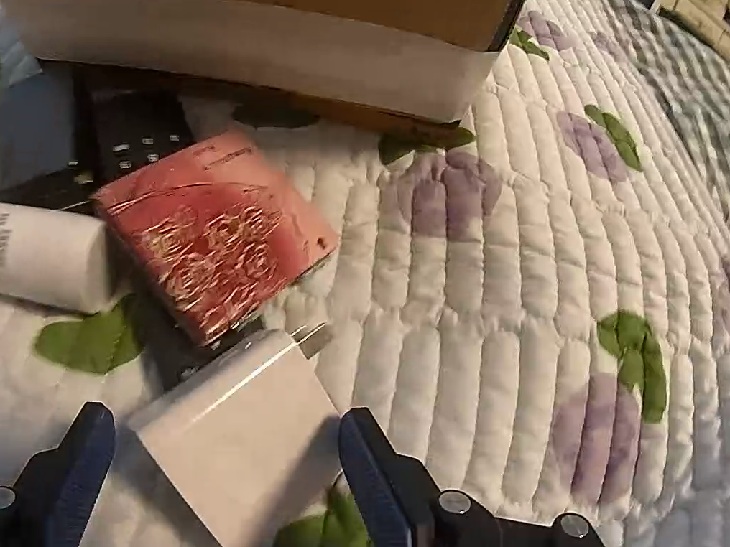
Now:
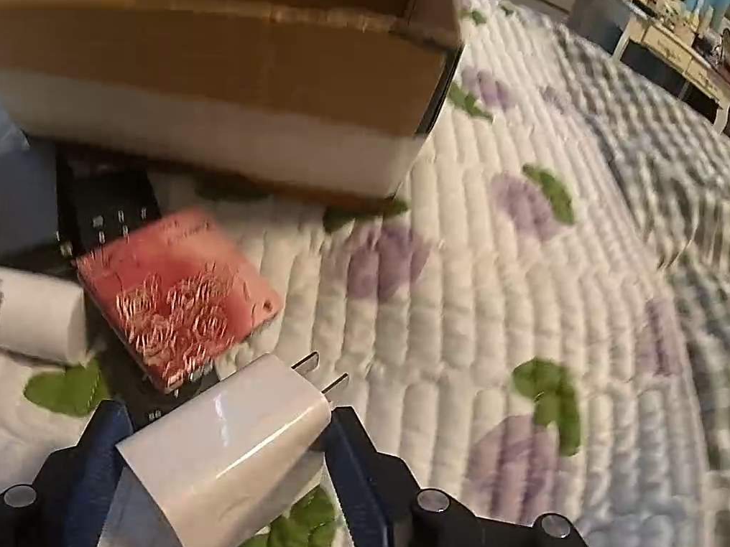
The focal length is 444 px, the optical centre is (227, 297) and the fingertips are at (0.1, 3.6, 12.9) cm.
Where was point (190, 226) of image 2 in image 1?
[229, 151]
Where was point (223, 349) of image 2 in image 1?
[272, 293]
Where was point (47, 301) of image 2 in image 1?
[61, 241]
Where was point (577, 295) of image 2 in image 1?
[655, 242]
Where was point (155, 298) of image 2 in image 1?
[190, 234]
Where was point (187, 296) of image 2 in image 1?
[229, 230]
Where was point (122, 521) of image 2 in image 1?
[150, 501]
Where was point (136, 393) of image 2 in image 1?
[167, 344]
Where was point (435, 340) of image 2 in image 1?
[514, 283]
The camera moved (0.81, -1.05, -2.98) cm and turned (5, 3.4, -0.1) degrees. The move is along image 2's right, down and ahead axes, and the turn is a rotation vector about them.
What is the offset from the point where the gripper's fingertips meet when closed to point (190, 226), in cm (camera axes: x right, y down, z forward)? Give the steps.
In image 1: (229, 151)
Lens distortion: too large to triangulate
Depth: about 20.3 cm
Right of the camera = (x - centre x) * depth / focal length = (190 - 227) * 20.3 / 444 = -1.7 cm
Down from the camera = (y - centre y) * depth / focal length = (226 - 297) * 20.3 / 444 = -3.2 cm
From the fingertips = (right, down, depth) - fingertips = (-1.7, -3.2, 20.3) - (0.1, 3.6, 12.9) = (-1.8, -6.8, 7.4) cm
Between the fingers? no
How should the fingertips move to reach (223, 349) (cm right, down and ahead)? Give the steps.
In image 1: (272, 293)
Lens distortion: small
With the camera's turn undone = (272, 293) rotated by (-5, -3.4, 0.1) degrees = (246, 332)
Shift in x = 246 - 223 = 23 px
Pixels from centre = 246 - 227 = 19 px
Depth = (focal length * move right - pixels from centre * move ahead) / shift = (444 * 0.81 - 19 * (-2.98)) / 23 = (359.64 - (-56.62)) / 23 = 416.26 / 23 = 18.1 cm
Right of the camera = (x - centre x) * depth / focal length = (223 - 227) * 18.1 / 444 = -0.2 cm
Down from the camera = (y - centre y) * depth / focal length = (349 - 297) * 18.1 / 444 = 2.1 cm
From the fingertips = (right, down, depth) - fingertips = (-0.2, 2.1, 18.1) - (0.1, 3.6, 12.9) = (-0.3, -1.5, 5.2) cm
Between the fingers? no
